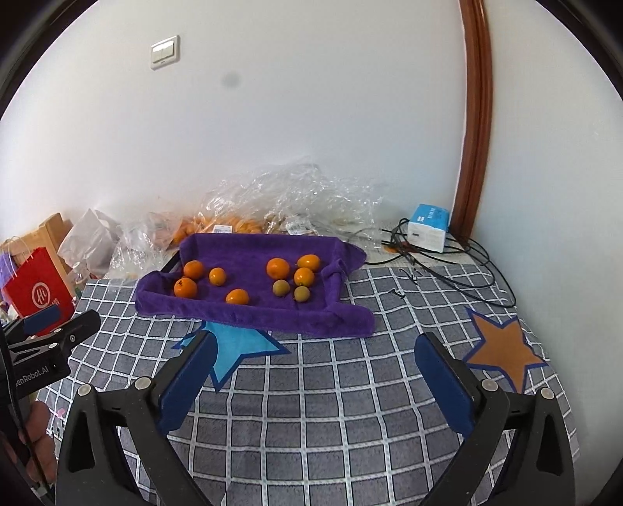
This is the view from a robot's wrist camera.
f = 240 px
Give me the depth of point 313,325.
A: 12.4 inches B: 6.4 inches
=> A
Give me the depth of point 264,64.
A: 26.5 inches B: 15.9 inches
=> B
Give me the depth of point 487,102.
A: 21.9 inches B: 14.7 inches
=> B
